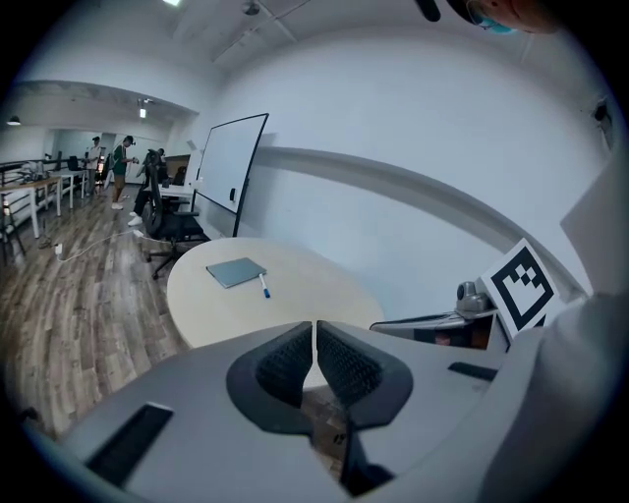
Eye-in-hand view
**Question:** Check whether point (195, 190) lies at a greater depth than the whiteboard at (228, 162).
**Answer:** yes

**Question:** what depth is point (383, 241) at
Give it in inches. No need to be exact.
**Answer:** roughly 39 inches

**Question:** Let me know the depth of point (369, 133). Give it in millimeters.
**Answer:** roughly 828 millimeters

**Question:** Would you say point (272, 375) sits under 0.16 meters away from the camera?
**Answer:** yes

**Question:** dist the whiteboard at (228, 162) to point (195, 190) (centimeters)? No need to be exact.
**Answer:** roughly 92 centimeters

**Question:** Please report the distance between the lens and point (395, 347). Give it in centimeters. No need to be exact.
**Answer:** roughly 6 centimeters

